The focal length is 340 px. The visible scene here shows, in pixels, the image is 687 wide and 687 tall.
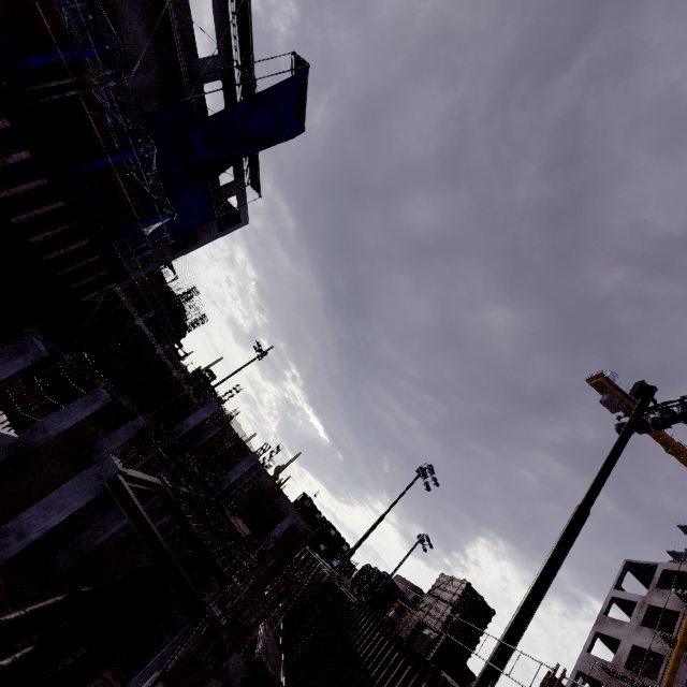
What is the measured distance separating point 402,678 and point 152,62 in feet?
85.3

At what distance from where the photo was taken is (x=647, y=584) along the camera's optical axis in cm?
3688

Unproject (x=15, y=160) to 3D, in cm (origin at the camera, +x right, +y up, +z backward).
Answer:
(-530, 296, -555)

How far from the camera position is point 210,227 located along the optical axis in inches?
1075

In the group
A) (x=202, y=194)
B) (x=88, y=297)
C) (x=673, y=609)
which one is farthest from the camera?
(x=673, y=609)

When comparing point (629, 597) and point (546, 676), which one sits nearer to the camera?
point (546, 676)

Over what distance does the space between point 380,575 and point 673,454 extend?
5822cm

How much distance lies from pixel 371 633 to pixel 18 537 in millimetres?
10778

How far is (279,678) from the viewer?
532 inches

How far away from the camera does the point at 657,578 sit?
3322 centimetres

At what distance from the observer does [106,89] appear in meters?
16.4

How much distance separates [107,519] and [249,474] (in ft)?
52.0

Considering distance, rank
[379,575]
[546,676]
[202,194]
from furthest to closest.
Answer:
[202,194]
[379,575]
[546,676]

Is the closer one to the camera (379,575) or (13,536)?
(13,536)

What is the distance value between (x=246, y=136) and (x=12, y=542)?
71.9ft

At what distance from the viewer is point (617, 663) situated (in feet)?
97.9

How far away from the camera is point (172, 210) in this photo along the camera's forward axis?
9.05 meters

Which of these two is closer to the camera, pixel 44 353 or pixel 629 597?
pixel 44 353

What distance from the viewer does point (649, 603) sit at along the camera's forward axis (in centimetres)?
3183

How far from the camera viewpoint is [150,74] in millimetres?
17188

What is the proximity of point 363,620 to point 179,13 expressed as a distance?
31.5 metres

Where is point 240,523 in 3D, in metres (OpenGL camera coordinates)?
(-9.35, -16.40, -31.33)

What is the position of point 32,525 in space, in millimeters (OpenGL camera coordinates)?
(-8093, -4738, -8945)
